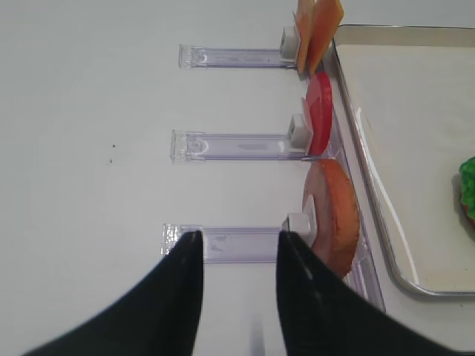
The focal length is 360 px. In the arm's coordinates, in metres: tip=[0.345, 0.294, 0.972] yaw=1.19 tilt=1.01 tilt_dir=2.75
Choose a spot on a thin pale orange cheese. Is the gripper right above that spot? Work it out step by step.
Thin pale orange cheese: pixel (329, 12)
Going straight down, the gripper lands at: (237, 352)
Error right in the picture: about 0.108 m
Error up in the picture: about 0.331 m
Picture right, in the arm's axes = (cos(yaw), sin(yaw)) = (cos(1.19), sin(1.19)) = (0.372, 0.928)
Picture up, in the arm's axes = (-sin(yaw), cos(yaw)) = (-0.928, 0.372)
Move = error right * picture right + error up * picture up = 0.108 * (0.372, 0.928) + 0.331 * (-0.928, 0.372) = (-0.267, 0.223) m
New position = tip + move = (0.345, 0.294) + (-0.267, 0.223) = (0.078, 0.517) m
Distance to move = sqrt((-0.267)^2 + 0.223^2) = 0.348 m
Lined up (within 0.02 m)? 0.348 >= 0.02, so no
